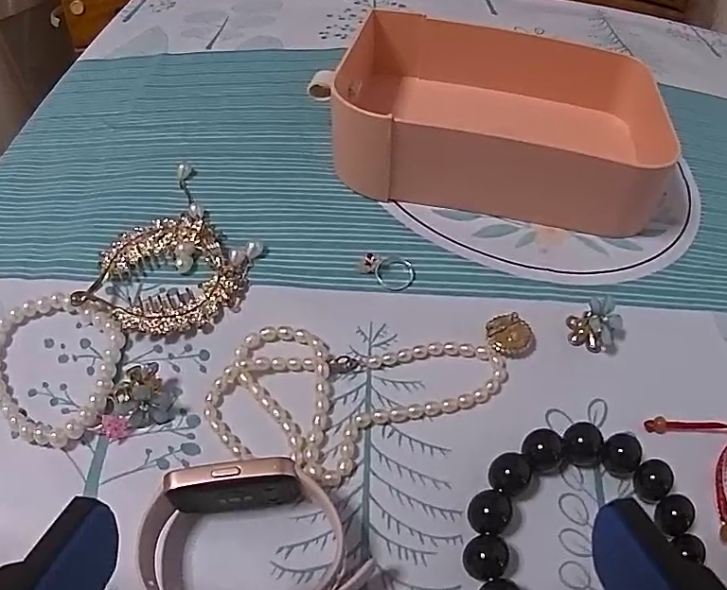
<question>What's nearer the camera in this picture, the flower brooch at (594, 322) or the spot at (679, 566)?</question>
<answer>The spot at (679, 566)</answer>
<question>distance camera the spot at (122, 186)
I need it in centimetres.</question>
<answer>29.7 cm</answer>
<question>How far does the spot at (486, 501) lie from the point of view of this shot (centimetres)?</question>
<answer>17.9 cm</answer>
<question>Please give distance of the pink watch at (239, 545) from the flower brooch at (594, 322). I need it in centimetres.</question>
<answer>16.8 cm</answer>
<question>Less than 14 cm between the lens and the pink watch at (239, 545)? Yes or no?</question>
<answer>No</answer>
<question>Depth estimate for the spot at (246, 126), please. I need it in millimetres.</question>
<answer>332 mm</answer>
